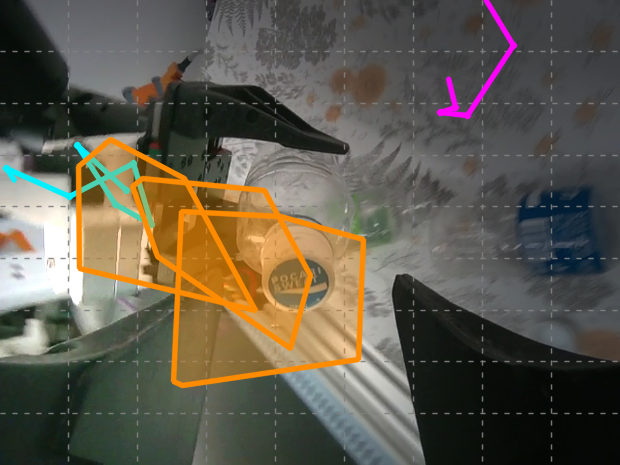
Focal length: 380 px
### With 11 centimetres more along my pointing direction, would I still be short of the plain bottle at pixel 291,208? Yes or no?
No.

